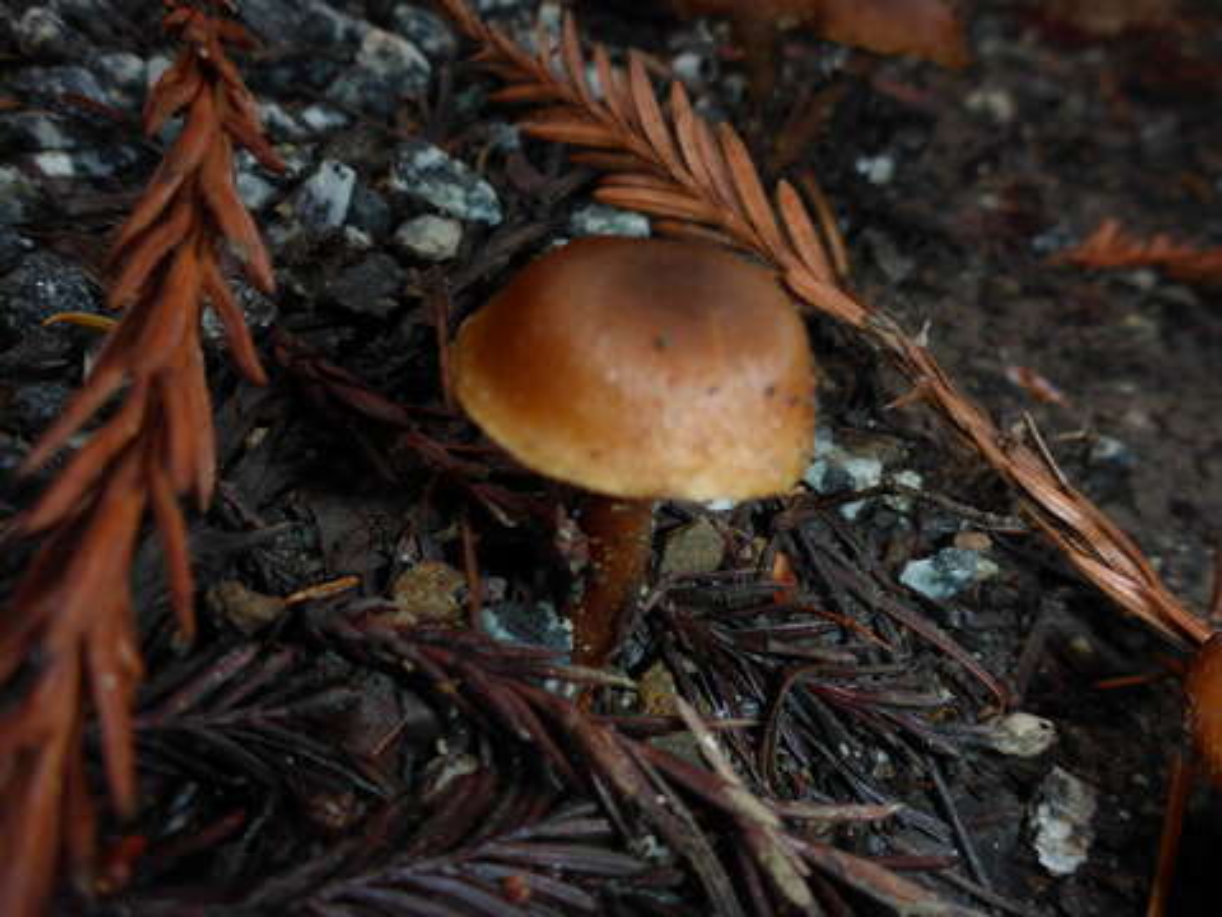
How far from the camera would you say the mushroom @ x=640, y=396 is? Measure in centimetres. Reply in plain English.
The depth of the mushroom @ x=640, y=396 is 10 centimetres.
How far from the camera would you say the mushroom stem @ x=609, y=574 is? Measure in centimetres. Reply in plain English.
The depth of the mushroom stem @ x=609, y=574 is 12 centimetres.
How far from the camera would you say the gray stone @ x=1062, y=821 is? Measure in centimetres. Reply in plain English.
The depth of the gray stone @ x=1062, y=821 is 13 centimetres.
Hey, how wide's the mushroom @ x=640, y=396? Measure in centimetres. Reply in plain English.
To fit around the mushroom @ x=640, y=396, the fingers should spread 3 centimetres.
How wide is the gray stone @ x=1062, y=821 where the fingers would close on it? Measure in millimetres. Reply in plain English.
Side to side, the width of the gray stone @ x=1062, y=821 is about 6 millimetres.
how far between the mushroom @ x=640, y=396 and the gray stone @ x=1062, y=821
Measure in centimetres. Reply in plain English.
The actual distance between the mushroom @ x=640, y=396 and the gray stone @ x=1062, y=821 is close to 6 centimetres.
